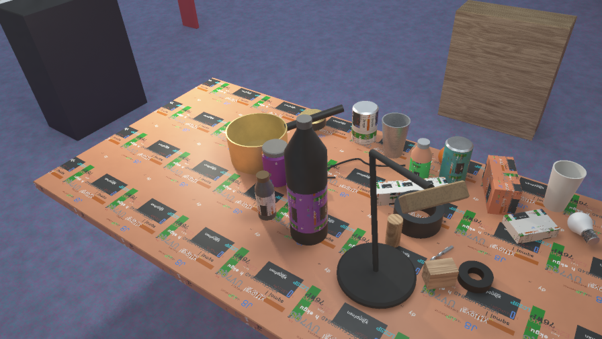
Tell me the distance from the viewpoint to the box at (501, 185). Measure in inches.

The depth of the box at (501, 185) is 39.9 inches.

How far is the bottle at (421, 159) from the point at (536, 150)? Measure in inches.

Between the bottle at (421, 159) and the point at (536, 150), the distance is 58.9 inches.

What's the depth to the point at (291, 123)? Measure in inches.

From the lens, the point at (291, 123) is about 48.2 inches away.

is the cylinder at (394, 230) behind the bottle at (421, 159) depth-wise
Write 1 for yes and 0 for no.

0

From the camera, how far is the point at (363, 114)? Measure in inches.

The point at (363, 114) is at a depth of 48.3 inches.

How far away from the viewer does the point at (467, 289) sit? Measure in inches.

The point at (467, 289) sits 34.9 inches from the camera.

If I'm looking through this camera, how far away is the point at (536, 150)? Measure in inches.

The point at (536, 150) appears at a camera distance of 89.4 inches.

